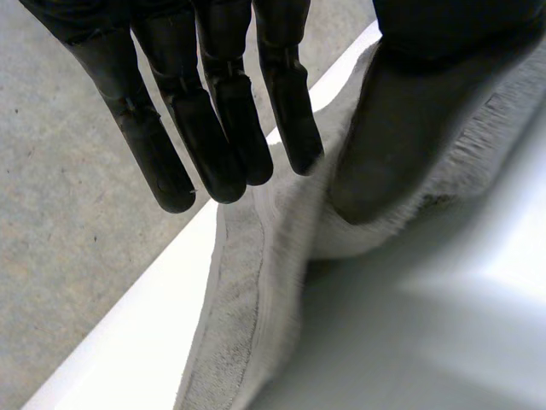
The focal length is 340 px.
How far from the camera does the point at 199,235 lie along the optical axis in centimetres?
53.6

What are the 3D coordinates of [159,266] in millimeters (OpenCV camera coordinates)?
(-187, 97, 550)

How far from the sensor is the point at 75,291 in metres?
0.546

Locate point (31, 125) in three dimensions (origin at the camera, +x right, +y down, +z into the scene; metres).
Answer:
(-0.383, -0.129, 0.523)

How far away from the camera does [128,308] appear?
49.9 cm

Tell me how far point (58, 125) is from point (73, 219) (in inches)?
6.05

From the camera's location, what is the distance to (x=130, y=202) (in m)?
0.592

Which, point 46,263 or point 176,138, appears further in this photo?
point 176,138

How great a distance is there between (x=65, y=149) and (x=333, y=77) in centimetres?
53.3

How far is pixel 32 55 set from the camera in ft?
1.731

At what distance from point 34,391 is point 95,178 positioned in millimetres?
346

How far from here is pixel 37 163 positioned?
526 millimetres

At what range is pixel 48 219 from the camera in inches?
20.90

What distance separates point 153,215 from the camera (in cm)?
61.0

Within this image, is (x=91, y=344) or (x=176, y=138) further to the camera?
(x=176, y=138)

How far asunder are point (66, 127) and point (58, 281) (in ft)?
0.824

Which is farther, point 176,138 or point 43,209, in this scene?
point 176,138

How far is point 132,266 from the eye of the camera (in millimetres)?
590

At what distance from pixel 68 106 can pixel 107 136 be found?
7.3 centimetres

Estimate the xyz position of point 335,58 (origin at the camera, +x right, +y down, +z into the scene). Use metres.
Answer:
(0.155, -0.375, 0.837)
